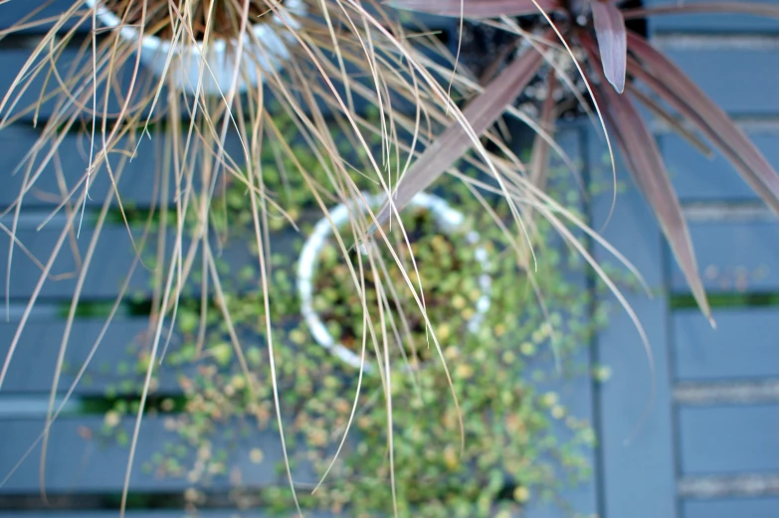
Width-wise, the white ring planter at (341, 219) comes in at 158 mm.
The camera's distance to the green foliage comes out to 676 mm.
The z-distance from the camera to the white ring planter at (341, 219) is 683 mm.
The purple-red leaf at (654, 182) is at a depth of 553 mm.
